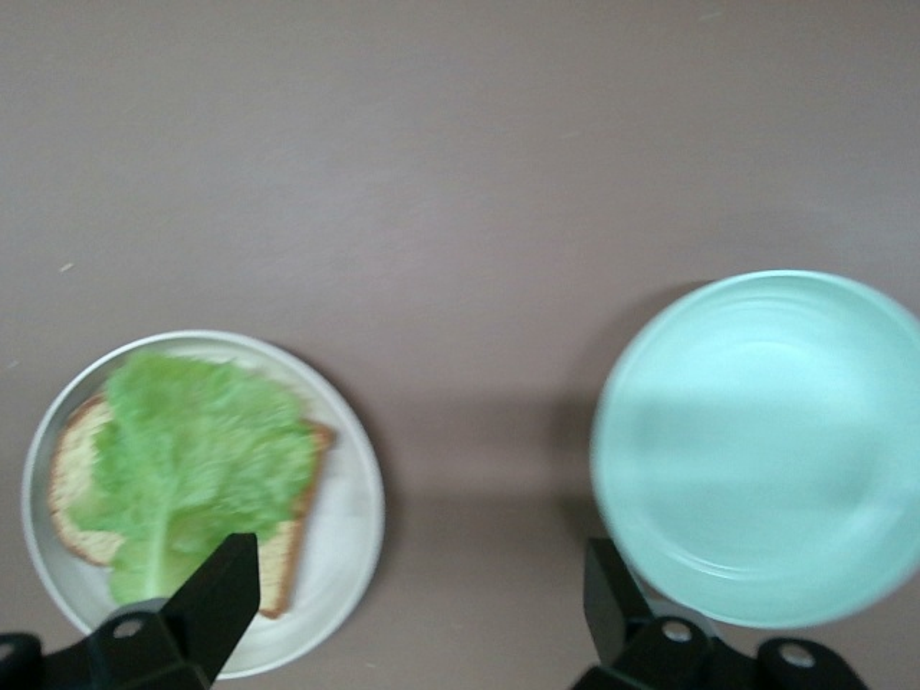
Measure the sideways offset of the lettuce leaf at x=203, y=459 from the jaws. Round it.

13 cm to the left

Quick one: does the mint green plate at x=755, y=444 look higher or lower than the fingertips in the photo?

higher

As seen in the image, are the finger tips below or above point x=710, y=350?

below

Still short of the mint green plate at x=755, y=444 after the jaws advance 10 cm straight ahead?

yep

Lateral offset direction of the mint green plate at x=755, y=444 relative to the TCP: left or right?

right

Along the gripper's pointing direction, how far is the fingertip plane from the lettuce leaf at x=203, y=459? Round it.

14 cm

